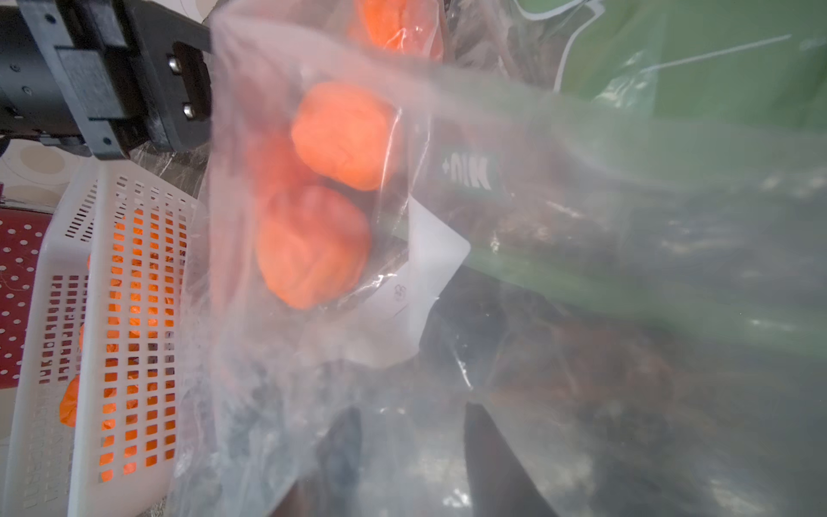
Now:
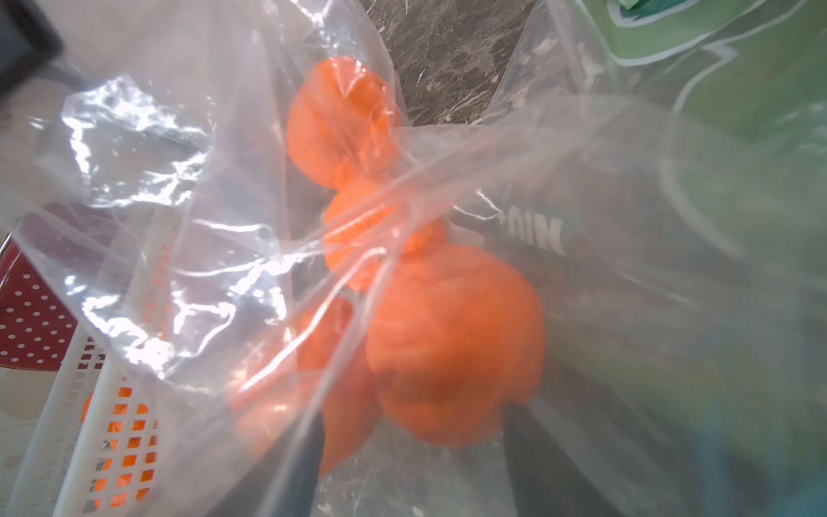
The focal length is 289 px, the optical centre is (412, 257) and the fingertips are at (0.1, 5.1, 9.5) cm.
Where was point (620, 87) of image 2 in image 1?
[528, 39]
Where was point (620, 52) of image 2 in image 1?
[527, 7]
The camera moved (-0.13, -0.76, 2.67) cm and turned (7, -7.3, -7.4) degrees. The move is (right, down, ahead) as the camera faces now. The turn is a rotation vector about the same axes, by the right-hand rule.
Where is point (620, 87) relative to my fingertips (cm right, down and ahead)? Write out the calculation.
In image 1: (528, 39)
Lens distortion: small
Without the rotation = (528, 39) rotated by (-7, 7.3, 7.4) degrees = (587, 96)
Parallax in x = 587 - 620 = -33 px
Pixels from centre = 587 - 412 = 175 px
Depth = (focal length * move right - pixels from centre * move ahead) / parallax = (289 * (-0.13) - 175 * 2.67) / (-33) = (-37.57 - 467.25) / (-33) = -504.82 / (-33) = 15.3 cm
Right of the camera ~ 11.1 cm
Down from the camera ~ -8.4 cm
From the fingertips = (right, down, depth) - fingertips = (11.1, -8.4, 15.3) - (0.1, 5.1, 9.5) = (11.0, -13.5, 5.8) cm
Between the fingers? no
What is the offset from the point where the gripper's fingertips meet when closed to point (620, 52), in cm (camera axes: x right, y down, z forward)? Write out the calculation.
In image 1: (527, 7)
Lens distortion: small
Without the rotation = (527, 7) rotated by (-7, 7.3, 7.4) degrees = (588, 68)
Parallax in x = 588 - 620 = -32 px
Pixels from centre = 588 - 412 = 176 px
Depth = (focal length * move right - pixels from centre * move ahead) / parallax = (289 * (-0.13) - 176 * 2.67) / (-32) = (-37.57 - 469.92) / (-32) = -507.49 / (-32) = 15.9 cm
Right of the camera ~ 11.5 cm
Down from the camera ~ -10.5 cm
From the fingertips = (right, down, depth) - fingertips = (11.5, -10.5, 15.9) - (0.1, 5.1, 9.5) = (11.4, -15.6, 6.4) cm
Between the fingers? no
